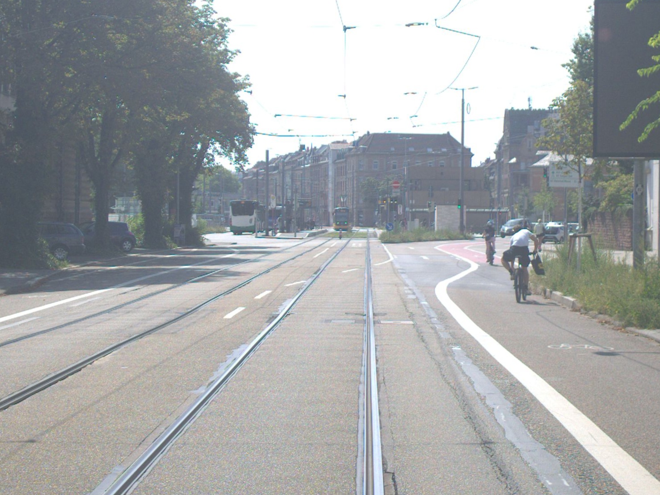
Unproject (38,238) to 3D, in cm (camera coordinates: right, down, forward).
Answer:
(-942, -27, 4970)

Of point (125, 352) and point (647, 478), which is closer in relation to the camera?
point (647, 478)

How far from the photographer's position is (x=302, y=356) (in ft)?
57.6

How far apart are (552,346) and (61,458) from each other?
1057cm

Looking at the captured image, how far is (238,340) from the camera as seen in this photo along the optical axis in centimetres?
1946

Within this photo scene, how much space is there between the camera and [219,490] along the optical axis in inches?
348

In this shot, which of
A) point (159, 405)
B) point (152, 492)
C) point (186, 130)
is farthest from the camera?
point (186, 130)

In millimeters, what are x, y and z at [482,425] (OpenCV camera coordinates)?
(1149, 1338, 11620)

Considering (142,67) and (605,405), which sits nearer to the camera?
(605,405)

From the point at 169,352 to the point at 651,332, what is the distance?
318 inches

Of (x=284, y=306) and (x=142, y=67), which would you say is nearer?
(x=284, y=306)

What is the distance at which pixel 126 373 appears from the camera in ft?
50.3

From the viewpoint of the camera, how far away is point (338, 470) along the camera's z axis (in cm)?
957

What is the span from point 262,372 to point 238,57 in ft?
209

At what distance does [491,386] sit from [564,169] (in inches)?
1232

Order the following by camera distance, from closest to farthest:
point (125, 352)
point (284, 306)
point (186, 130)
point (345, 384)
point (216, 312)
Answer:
point (345, 384) < point (125, 352) < point (216, 312) < point (284, 306) < point (186, 130)

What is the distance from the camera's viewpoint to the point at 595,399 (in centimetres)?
1341

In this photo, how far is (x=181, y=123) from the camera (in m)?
68.9

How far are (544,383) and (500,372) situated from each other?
3.44 feet

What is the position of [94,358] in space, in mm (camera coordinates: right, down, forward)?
(-2602, 1216, 17032)

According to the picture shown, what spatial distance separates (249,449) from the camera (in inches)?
410

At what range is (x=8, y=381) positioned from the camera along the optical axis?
47.8 ft

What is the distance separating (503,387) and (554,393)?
577 mm
